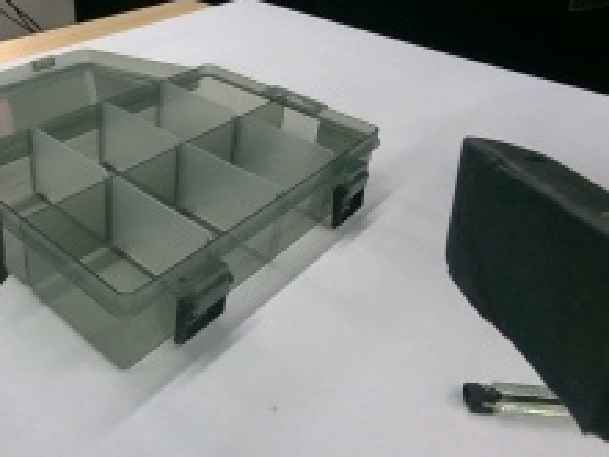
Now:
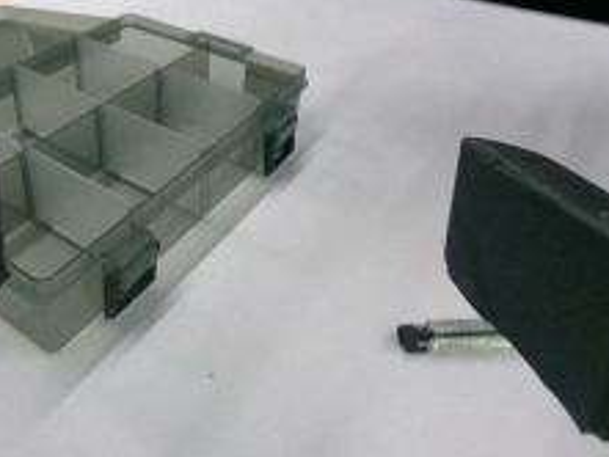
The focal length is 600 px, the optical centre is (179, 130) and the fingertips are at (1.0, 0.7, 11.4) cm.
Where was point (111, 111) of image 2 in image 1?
[191, 150]
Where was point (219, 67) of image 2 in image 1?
[293, 120]
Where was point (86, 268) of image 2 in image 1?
[161, 292]
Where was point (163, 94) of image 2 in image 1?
[240, 141]
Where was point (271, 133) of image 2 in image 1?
[342, 186]
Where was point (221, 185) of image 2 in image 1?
[290, 232]
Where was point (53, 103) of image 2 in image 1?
[137, 139]
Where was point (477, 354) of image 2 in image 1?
[544, 422]
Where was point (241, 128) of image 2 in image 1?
[313, 177]
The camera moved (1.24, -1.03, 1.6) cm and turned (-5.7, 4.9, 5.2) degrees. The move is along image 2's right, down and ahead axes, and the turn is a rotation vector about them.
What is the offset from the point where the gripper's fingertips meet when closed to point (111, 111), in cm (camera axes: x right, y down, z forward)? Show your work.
Same point in image 1: (191, 150)
Lens distortion: small
Without the rotation = (191, 150) rotated by (5.7, -4.9, -5.2) degrees = (139, 91)
Parallax in x = 139 - 111 = 28 px
Pixels from centre = 139 - 179 = -40 px
Depth = (focal length · move right - pixels from centre · move ahead) / parallax = (600 · 1.24 - (-40) · 1.6) / 28 = (744 - (-64)) / 28 = 808 / 28 = 28.9 cm
Right of the camera = (x - centre x) · depth / focal length = (111 - 179) · 28.9 / 600 = -3.3 cm
Down from the camera = (y - centre y) · depth / focal length = (111 - 130) · 28.9 / 600 = -0.9 cm
From the fingertips = (right, down, depth) - fingertips = (-3.3, -0.9, 28.9) - (1.0, 0.7, 11.4) = (-4.3, -1.6, 17.5) cm
Between the fingers? no
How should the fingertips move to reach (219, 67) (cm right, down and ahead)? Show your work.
Same point in image 1: (293, 120)
Lens distortion: small
Without the rotation = (293, 120) rotated by (5.7, -4.9, -5.2) degrees = (237, 53)
Parallax in x = 237 - 219 = 18 px
Pixels from centre = 237 - 179 = 58 px
Depth = (focal length · move right - pixels from centre · move ahead) / parallax = (600 · 1.24 - 58 · 1.6) / 18 = (744 - 92.8) / 18 = 651.2 / 18 = 36.2 cm
Right of the camera = (x - centre x) · depth / focal length = (219 - 179) · 36.2 / 600 = 2.4 cm
Down from the camera = (y - centre y) · depth / focal length = (67 - 130) · 36.2 / 600 = -3.8 cm
From the fingertips = (right, down, depth) - fingertips = (2.4, -3.8, 36.2) - (1.0, 0.7, 11.4) = (1.4, -4.5, 24.8) cm
Between the fingers? no
